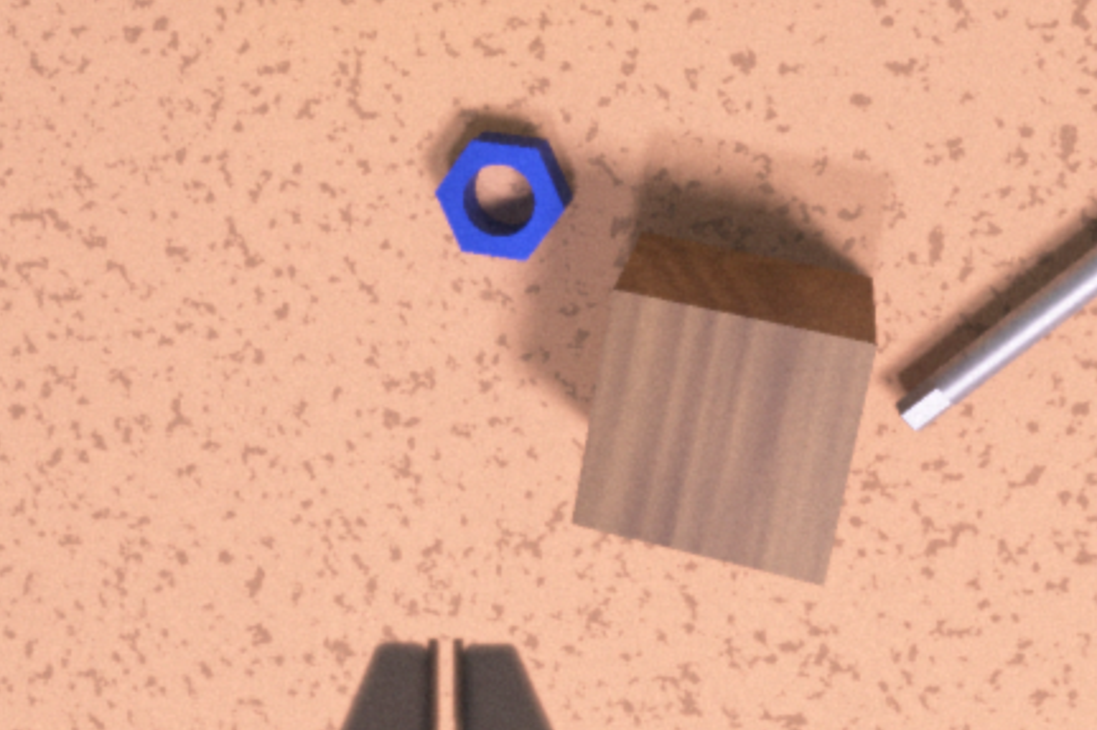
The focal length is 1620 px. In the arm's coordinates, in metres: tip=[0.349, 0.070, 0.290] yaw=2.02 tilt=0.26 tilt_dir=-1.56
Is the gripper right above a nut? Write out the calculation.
Nut: at (477, 220)
Spot straight below the gripper: (720, 101)
Gap right in the image ~ -0.053 m
Gap up in the image ~ -0.027 m
Image right, in the arm's axes = (cos(yaw), sin(yaw)) = (cos(2.02), sin(2.02)) = (-0.434, 0.901)
Image up, in the arm's axes = (-sin(yaw), cos(yaw)) = (-0.901, -0.434)
Move = gap right * image right + gap up * image up = -0.053 * (-0.434, 0.901) + (-0.027) * (-0.901, -0.434) = (0.047, -0.036) m
New position = tip + move = (0.349, 0.070) + (0.047, -0.036) = (0.396, 0.034) m
Distance to move = sqrt(0.047**2 + (-0.036)**2) = 0.059 m
Lined up (within 0.02 m)? 0.059 >= 0.02, so no
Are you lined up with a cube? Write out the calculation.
Cube: at (729, 405)
Spot straight below the gripper: (720, 101)
Gap right in the image ~ 0.006 m
Gap up in the image ~ -0.052 m
Image right, in the arm's axes = (cos(yaw), sin(yaw)) = (cos(2.02), sin(2.02)) = (-0.434, 0.901)
Image up, in the arm's axes = (-sin(yaw), cos(yaw)) = (-0.901, -0.434)
Move = gap right * image right + gap up * image up = 0.006 * (-0.434, 0.901) + (-0.052) * (-0.901, -0.434) = (0.044, 0.028) m
New position = tip + move = (0.349, 0.070) + (0.044, 0.028) = (0.393, 0.098) m
Distance to move = sqrt(0.044**2 + 0.028**2) = 0.052 m
Lined up (within 0.02 m)? 0.052 >= 0.02, so no
